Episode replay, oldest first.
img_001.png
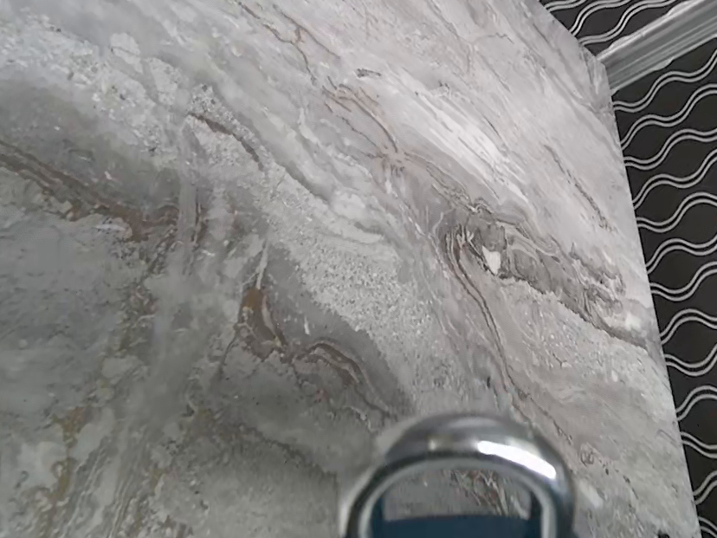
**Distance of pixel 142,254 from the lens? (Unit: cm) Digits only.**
24.7

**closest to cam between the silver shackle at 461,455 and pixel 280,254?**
silver shackle at 461,455

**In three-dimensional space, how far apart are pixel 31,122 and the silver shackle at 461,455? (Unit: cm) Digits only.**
22.0

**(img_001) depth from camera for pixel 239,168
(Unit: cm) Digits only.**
28.7

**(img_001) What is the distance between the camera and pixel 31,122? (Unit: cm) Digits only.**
23.5

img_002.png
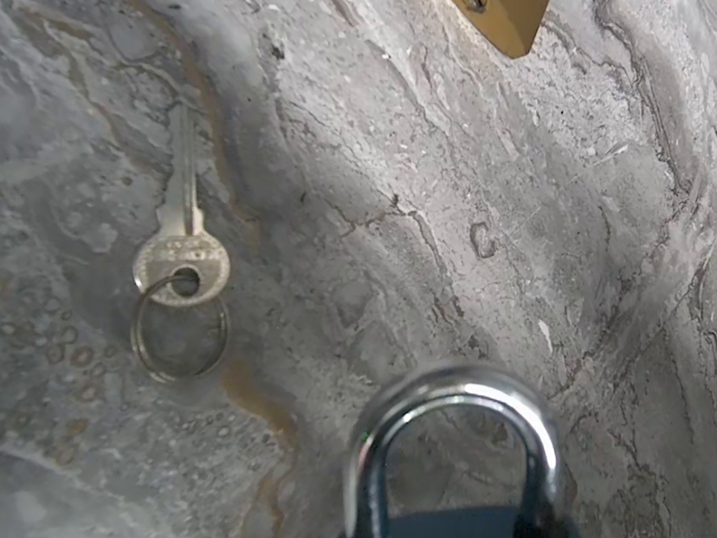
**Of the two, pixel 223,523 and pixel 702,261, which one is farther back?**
pixel 702,261

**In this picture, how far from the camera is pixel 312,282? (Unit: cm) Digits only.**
16.4

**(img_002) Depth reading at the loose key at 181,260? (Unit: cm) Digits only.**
14.5

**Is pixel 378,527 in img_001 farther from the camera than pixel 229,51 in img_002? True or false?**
False.

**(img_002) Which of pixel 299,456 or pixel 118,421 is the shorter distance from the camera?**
pixel 118,421

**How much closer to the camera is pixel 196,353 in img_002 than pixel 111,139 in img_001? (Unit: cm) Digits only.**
10.5

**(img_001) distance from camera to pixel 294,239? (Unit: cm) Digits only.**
29.8

